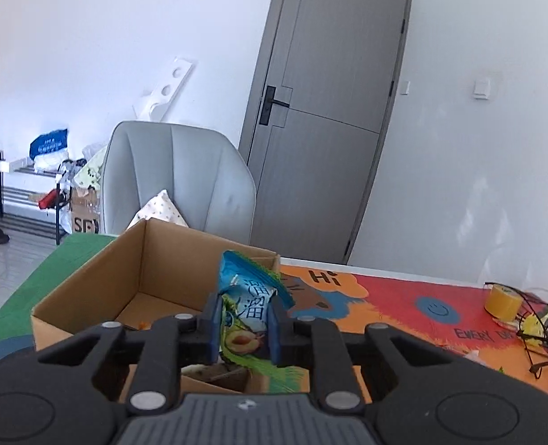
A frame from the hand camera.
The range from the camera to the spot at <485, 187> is 109.3 centimetres.
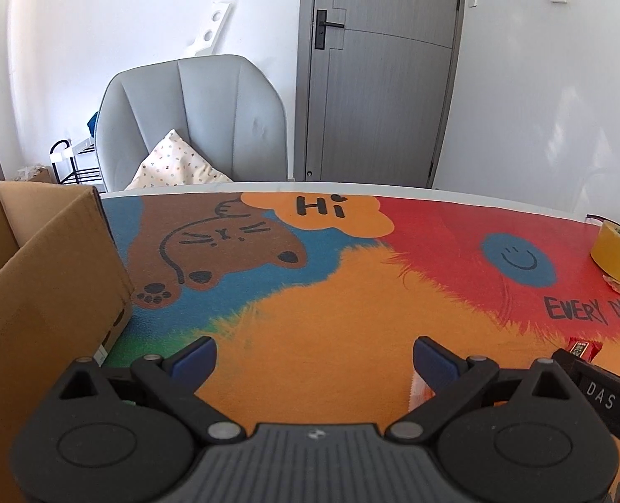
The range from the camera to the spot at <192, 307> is 20.7 centimetres.
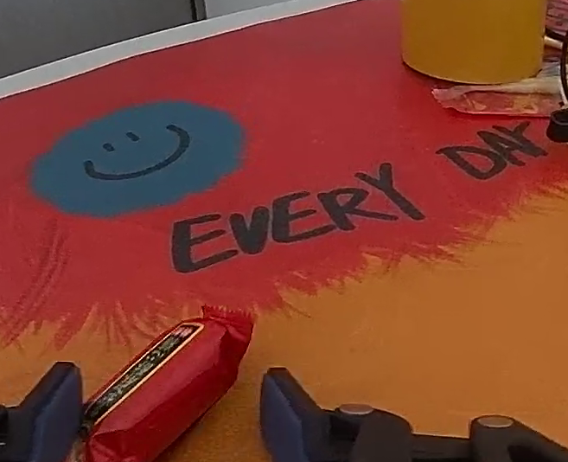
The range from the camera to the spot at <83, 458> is 12.2 centimetres.
